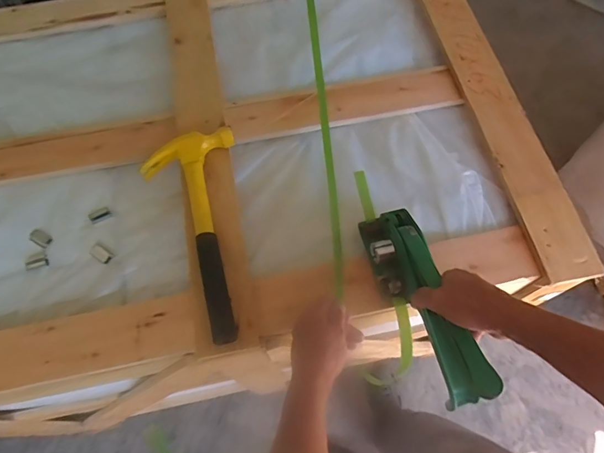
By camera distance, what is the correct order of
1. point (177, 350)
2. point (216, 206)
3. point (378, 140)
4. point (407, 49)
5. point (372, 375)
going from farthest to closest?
point (372, 375), point (407, 49), point (378, 140), point (216, 206), point (177, 350)

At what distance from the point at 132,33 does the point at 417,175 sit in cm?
63.1

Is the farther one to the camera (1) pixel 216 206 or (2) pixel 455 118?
(2) pixel 455 118

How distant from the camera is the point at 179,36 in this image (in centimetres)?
79.1

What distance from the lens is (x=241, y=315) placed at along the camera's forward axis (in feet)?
1.811

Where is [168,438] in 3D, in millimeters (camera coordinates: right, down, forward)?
(-390, 621, 1246)

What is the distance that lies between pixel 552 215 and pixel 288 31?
570mm

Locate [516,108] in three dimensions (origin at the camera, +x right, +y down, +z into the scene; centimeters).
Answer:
(35.1, -19.3, 70.0)

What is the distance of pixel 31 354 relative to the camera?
1.820ft

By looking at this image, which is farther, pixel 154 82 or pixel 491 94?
pixel 154 82

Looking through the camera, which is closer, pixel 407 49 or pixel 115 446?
pixel 407 49

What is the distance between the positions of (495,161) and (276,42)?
1.491 feet

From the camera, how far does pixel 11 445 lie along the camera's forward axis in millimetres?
1222

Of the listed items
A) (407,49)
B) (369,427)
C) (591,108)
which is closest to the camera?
(407,49)

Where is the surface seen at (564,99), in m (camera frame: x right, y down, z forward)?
(1.238, -0.598, 2.015)

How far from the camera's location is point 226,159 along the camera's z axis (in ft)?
2.195

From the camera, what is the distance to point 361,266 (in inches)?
24.00

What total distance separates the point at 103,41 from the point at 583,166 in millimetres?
1437

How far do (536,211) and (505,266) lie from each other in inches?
3.92

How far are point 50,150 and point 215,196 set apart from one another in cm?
30.5

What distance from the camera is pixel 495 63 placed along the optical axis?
74.2 cm

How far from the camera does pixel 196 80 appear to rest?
0.741m

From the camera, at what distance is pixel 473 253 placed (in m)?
0.619
